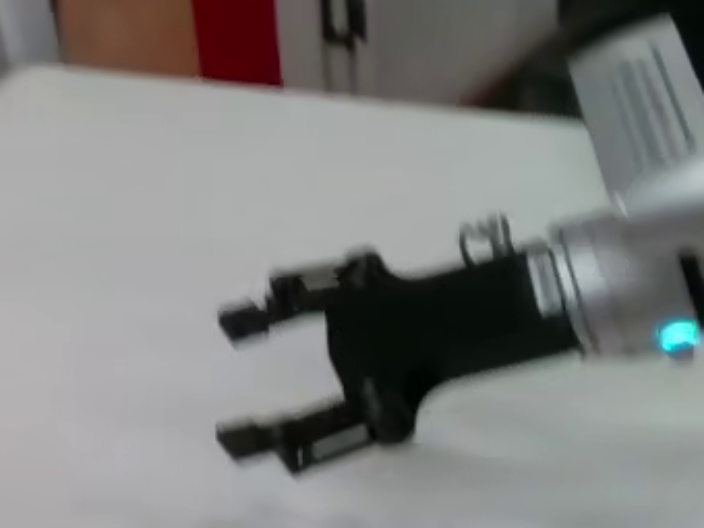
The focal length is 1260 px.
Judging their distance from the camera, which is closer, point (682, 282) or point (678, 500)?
point (682, 282)

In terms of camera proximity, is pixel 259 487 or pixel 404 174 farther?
pixel 404 174

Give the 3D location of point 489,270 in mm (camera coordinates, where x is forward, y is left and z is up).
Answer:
(439, -47, -2)

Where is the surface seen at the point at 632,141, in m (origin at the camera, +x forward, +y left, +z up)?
(0.397, -0.086, 0.038)

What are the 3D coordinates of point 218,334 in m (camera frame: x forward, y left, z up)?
(0.659, 0.070, -0.037)

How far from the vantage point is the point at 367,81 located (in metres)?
1.383

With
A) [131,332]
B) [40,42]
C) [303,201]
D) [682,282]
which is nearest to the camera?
[682,282]

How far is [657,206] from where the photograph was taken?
1.243 ft

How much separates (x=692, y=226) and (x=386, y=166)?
39.4cm

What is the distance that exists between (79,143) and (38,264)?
0.380 feet

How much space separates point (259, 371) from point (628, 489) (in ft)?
0.599

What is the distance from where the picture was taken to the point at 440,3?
143.7 centimetres

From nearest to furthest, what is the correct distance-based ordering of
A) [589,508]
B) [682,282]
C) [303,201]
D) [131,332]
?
[682,282] < [589,508] < [131,332] < [303,201]

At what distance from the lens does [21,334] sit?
2.183 feet

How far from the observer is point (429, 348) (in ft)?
1.455

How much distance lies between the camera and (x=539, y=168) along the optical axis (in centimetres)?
75.3

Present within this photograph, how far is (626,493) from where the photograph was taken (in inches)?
22.68

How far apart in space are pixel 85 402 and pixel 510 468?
0.209m

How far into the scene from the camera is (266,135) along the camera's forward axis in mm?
793

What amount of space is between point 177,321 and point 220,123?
0.604 ft

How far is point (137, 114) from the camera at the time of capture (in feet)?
2.677

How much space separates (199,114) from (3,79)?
0.155 metres
